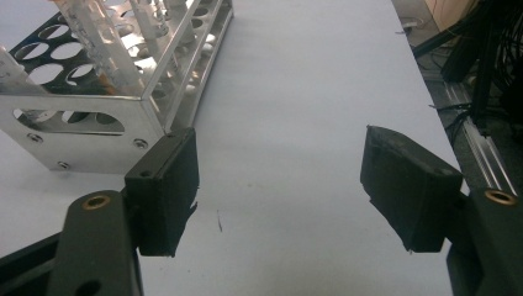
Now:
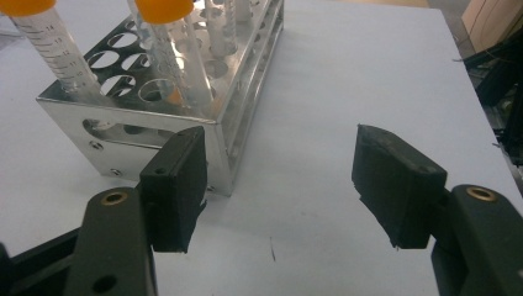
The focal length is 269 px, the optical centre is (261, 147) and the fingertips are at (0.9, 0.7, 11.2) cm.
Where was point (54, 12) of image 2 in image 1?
out of view
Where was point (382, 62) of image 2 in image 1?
[331, 41]
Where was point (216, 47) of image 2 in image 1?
[146, 30]
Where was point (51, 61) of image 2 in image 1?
out of view
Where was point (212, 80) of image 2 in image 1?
[140, 60]
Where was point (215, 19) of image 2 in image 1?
[144, 5]
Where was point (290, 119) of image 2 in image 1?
[239, 100]
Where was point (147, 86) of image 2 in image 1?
[75, 72]
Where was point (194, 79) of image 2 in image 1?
[115, 57]
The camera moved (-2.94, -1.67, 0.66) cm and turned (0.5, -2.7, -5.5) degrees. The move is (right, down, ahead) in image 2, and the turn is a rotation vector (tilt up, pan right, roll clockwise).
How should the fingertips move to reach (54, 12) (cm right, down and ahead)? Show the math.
Match in image 1: out of view, so can't triangulate
Estimated depth ~ 11.9 cm
Right of the camera = (x - centre x) * depth / focal length = (54 - 261) * 11.9 / 269 = -9.2 cm
Down from the camera = (y - centre y) * depth / focal length = (12 - 147) * 11.9 / 269 = -6.0 cm
Offset = (right, down, depth) - fingertips = (-9.2, -6.0, 11.9) - (0.9, 0.7, 11.2) = (-10.1, -6.7, 0.7) cm
Between the fingers? no
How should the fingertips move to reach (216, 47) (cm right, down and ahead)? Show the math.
Match in image 1: (146, 30)
Lens distortion: small
Without the rotation = (146, 30) rotated by (-0.5, 2.7, 5.5) degrees = (172, 25)
Shift in x = 172 - 216 = -44 px
Pixels from centre = 172 - 261 = -89 px
Depth = (focal length * move right - pixels from centre * move ahead) / shift = (269 * (-2.94) - (-89) * 0.66) / (-44) = (-790.86 - (-58.74)) / (-44) = -732.12 / (-44) = 16.6 cm
Right of the camera = (x - centre x) * depth / focal length = (216 - 261) * 16.6 / 269 = -2.8 cm
Down from the camera = (y - centre y) * depth / focal length = (47 - 147) * 16.6 / 269 = -6.2 cm
Offset = (right, down, depth) - fingertips = (-2.8, -6.2, 16.6) - (0.9, 0.7, 11.2) = (-3.7, -6.9, 5.4) cm
Between the fingers? no
